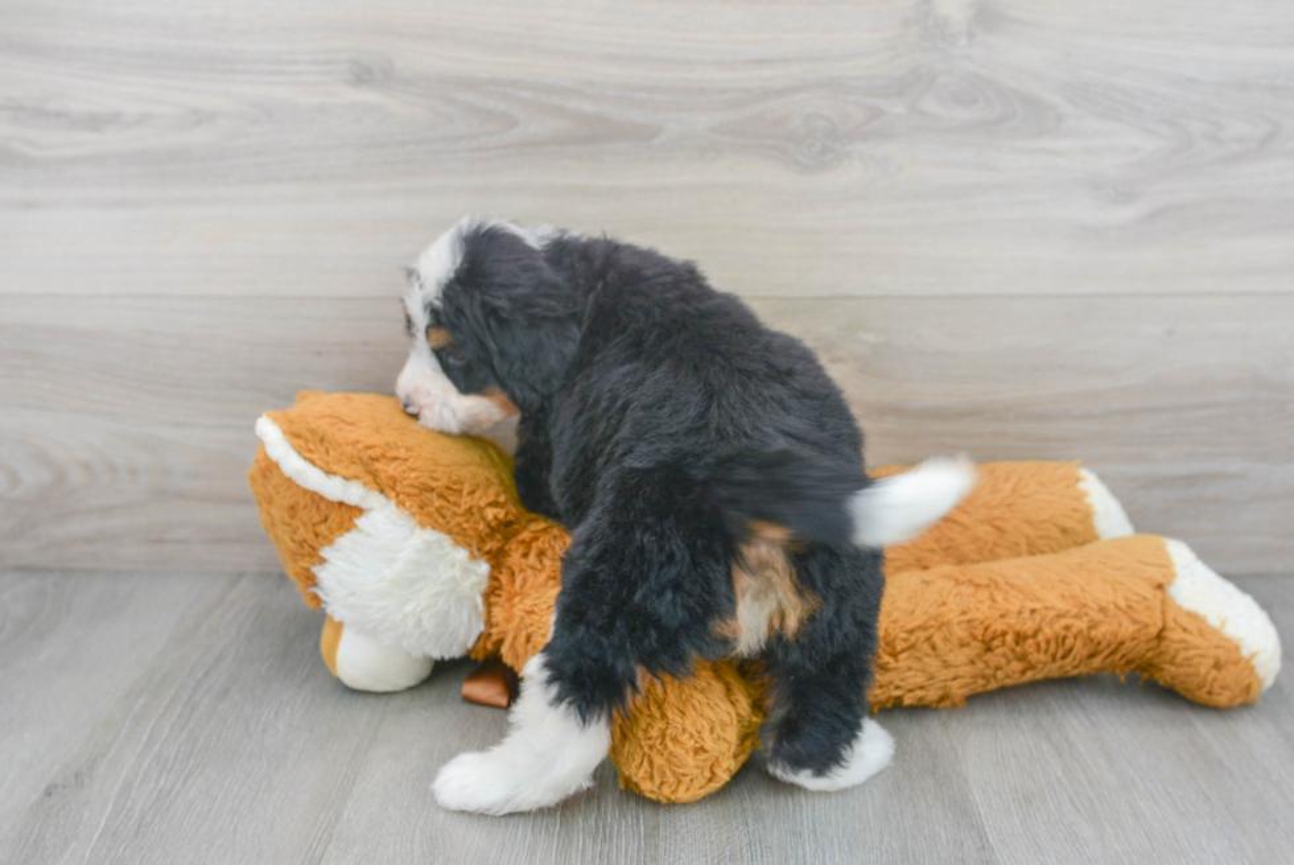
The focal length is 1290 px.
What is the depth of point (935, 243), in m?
0.877
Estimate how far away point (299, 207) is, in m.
0.873
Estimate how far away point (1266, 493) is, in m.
0.935
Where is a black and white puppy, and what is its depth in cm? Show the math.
Location: (660, 498)
Opposite edges: (497, 223), (835, 789)
Apparent size = sqrt((835 - 497)^2 + (789 - 223)^2) = 659 px
Actual size ≈ 34.3 cm
Distance from the camera = focal length * actual size / apparent size = 1290 * 34.3 / 659 = 67.1 cm
